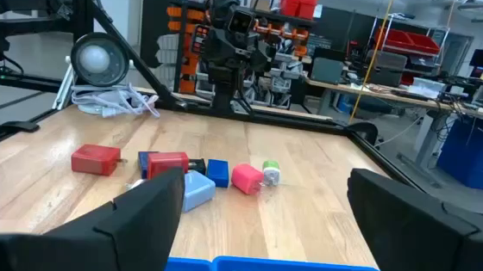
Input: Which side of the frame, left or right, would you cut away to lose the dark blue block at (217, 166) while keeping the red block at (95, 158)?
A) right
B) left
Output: A)
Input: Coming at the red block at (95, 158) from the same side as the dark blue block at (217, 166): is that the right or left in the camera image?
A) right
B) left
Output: A)
